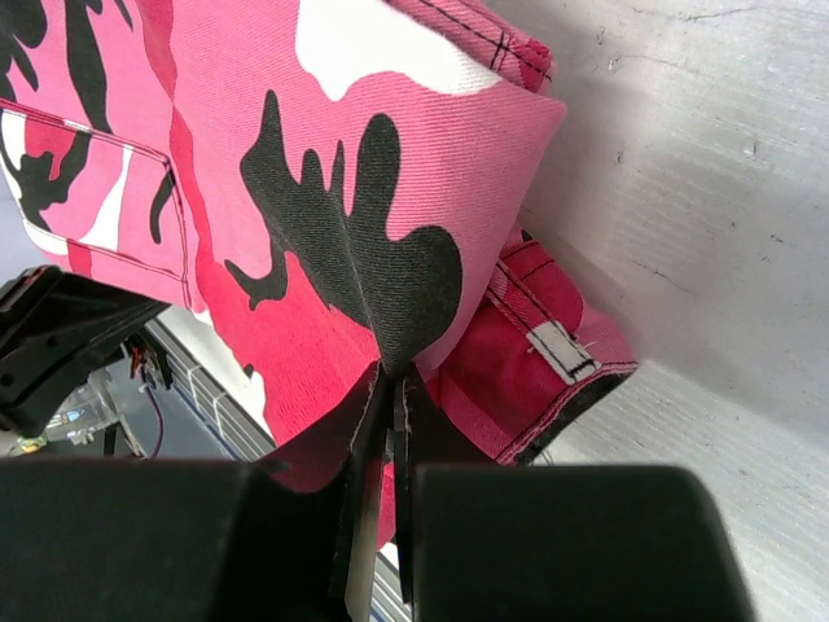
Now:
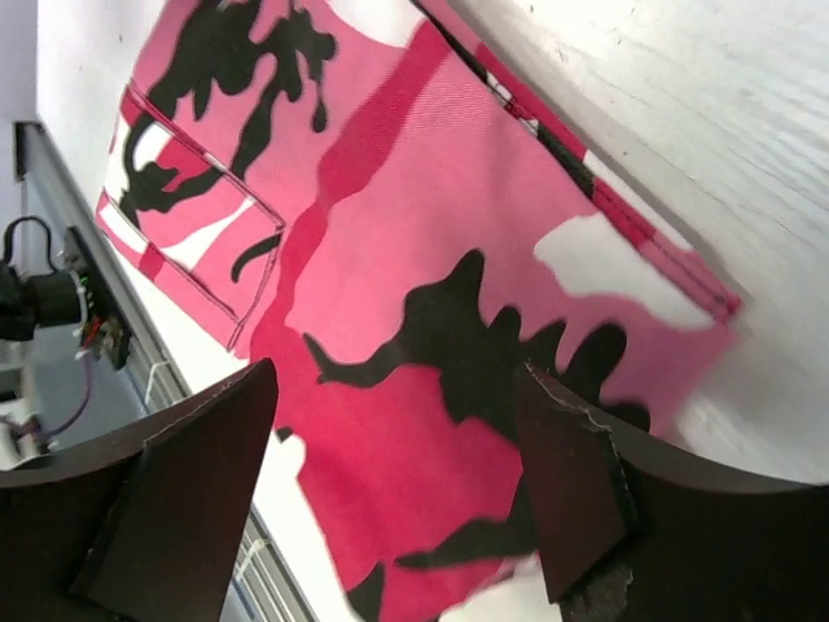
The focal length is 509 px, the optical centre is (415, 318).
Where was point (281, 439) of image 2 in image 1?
[249, 378]
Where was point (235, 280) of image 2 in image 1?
[158, 240]
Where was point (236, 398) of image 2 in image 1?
on the gripper
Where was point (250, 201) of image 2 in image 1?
[129, 150]
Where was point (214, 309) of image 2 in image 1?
[156, 276]
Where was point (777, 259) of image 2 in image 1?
out of view
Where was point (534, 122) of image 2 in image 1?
out of view
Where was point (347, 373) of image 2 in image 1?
[266, 287]
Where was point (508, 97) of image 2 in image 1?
out of view
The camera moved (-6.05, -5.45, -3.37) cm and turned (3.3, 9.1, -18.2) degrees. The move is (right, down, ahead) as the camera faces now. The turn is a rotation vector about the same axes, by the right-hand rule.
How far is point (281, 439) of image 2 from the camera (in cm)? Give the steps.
In image 1: (249, 378)
Lens distortion: small
With the camera's turn undone = (249, 378) rotated by (-3.3, -9.1, 18.2) degrees = (137, 340)
Shift in x = 137 - 281 = -144 px
Pixels from centre = 137 - 415 = -278 px
Depth = (focal length * move right - pixels from centre * move ahead) / shift = (509 * (-6.05) - (-278) * (-3.37)) / (-144) = (-3079.45 - 936.86) / (-144) = -4016.31 / (-144) = 27.9 cm
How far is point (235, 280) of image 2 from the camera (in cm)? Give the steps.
In image 1: (158, 240)
Lens distortion: small
With the camera's turn undone = (158, 240) rotated by (-3.3, -9.1, 18.2) degrees = (90, 168)
Shift in x = 90 - 235 = -145 px
Pixels from centre = 90 - 415 = -325 px
Depth = (focal length * move right - pixels from centre * move ahead) / shift = (509 * (-6.05) - (-325) * (-3.37)) / (-145) = (-3079.45 - 1095.25) / (-145) = -4174.7 / (-145) = 28.8 cm
